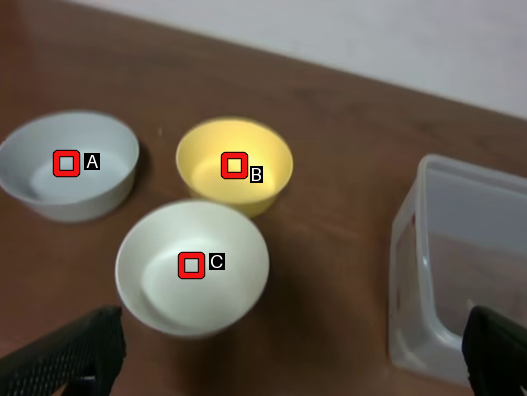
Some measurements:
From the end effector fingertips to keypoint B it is thirty-four centimetres.
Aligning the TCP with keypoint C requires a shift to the left.
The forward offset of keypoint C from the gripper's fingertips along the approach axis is twenty centimetres.
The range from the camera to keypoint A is thirty-eight centimetres.
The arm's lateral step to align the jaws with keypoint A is twenty-four centimetres left.
